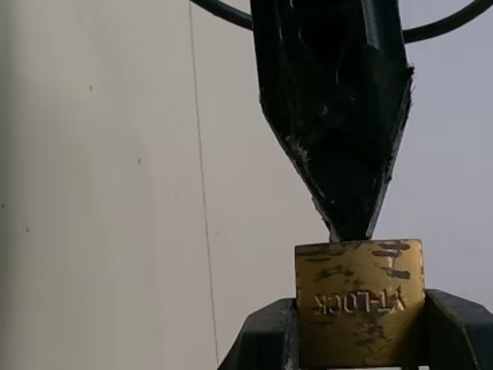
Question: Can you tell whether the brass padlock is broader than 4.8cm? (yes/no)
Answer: No.

